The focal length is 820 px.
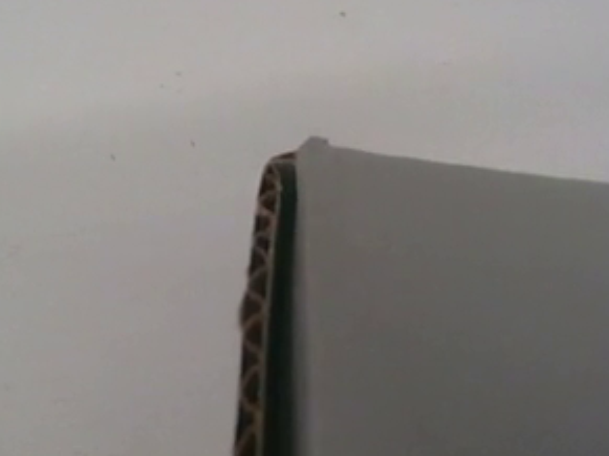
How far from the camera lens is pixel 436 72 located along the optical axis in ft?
0.75

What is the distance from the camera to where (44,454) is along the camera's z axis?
0.475ft

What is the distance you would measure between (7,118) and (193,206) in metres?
0.05

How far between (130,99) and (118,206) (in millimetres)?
36

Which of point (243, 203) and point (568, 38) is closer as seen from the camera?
point (243, 203)

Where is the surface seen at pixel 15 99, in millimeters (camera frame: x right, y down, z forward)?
(-73, -33, 204)

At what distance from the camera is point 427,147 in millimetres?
208

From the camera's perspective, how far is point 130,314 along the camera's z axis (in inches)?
6.55

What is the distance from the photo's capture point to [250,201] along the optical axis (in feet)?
0.62

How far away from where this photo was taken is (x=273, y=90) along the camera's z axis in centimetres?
21.6

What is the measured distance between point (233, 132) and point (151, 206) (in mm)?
31

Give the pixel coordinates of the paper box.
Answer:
[570, 352]

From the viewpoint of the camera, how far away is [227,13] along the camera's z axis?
0.772 ft

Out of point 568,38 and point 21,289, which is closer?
point 21,289

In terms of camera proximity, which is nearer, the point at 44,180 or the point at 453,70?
the point at 44,180

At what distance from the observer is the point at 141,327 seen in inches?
6.48

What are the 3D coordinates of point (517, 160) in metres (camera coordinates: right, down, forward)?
(0.052, -0.017, 0.209)

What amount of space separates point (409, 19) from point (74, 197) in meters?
0.11
